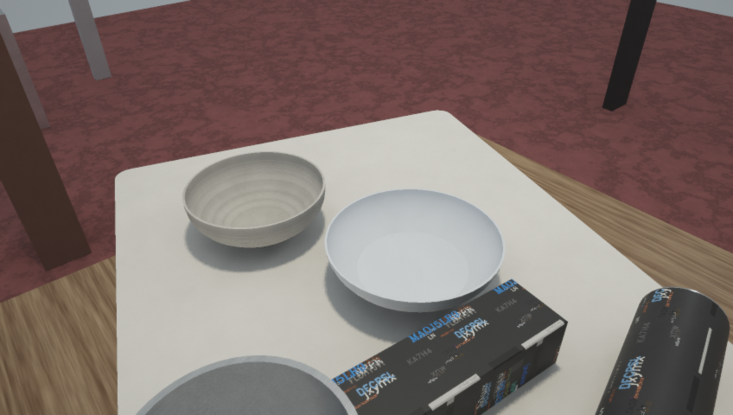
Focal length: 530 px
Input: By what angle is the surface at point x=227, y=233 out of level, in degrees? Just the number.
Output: 85
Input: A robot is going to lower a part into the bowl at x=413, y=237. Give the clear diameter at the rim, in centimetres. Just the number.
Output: 13.4
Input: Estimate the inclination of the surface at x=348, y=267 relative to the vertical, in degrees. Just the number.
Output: 52
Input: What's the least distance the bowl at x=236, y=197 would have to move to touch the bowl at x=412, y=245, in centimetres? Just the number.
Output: 2.0
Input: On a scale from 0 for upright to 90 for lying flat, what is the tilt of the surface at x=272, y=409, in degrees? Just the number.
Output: 5
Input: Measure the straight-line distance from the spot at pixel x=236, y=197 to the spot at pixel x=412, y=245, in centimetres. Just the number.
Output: 17.9
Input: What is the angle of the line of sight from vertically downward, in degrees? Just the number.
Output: 54
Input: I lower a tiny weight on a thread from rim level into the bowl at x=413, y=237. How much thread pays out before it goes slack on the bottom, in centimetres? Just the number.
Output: 3.0
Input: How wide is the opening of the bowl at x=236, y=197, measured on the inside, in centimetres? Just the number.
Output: 11.9
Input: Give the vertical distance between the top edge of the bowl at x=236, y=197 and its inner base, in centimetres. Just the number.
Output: 4.1
